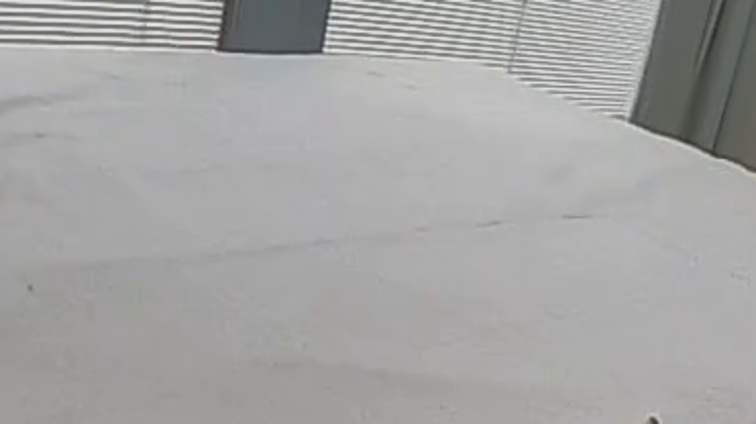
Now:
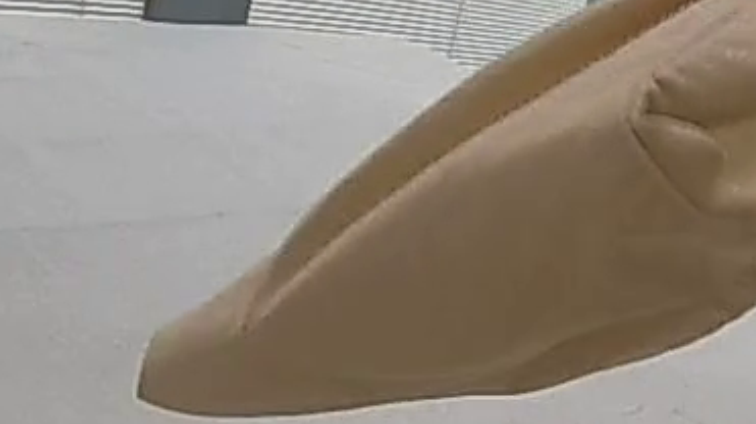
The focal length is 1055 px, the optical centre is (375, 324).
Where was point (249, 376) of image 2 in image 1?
moved
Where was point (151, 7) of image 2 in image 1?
[226, 37]
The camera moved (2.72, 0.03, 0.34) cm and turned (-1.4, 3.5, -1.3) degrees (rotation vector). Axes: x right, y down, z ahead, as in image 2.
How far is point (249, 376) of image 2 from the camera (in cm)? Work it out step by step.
Match in image 1: it moved, so can't triangulate
Depth by eye ≈ 29.8 cm
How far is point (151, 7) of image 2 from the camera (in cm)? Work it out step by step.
Match in image 1: (226, 37)
Lens distortion: too large to triangulate
Depth by eye ≈ 155.6 cm
